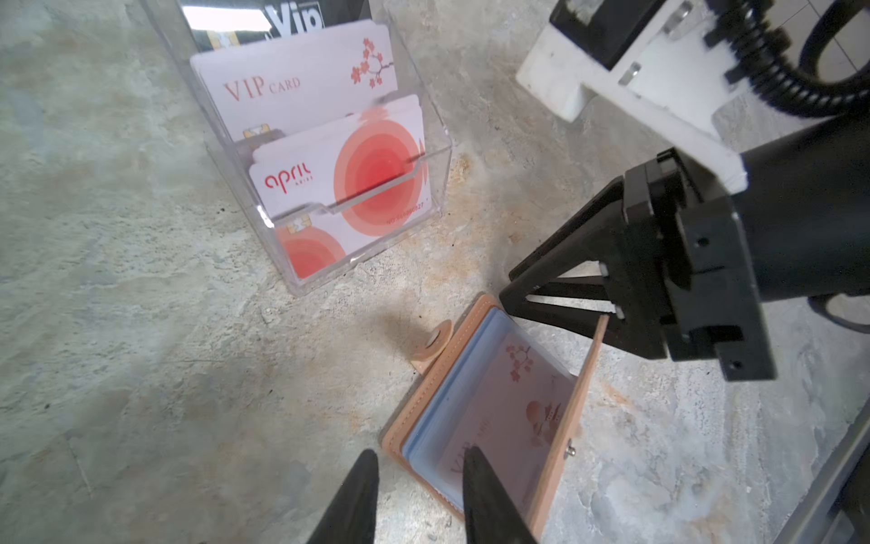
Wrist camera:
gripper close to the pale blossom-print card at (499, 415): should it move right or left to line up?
Right
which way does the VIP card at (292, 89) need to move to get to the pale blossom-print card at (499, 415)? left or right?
Right
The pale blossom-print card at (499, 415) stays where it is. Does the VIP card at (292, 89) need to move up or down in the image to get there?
Down
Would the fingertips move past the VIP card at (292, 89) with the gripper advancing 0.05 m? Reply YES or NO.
NO
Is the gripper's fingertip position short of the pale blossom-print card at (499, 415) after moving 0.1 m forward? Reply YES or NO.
NO
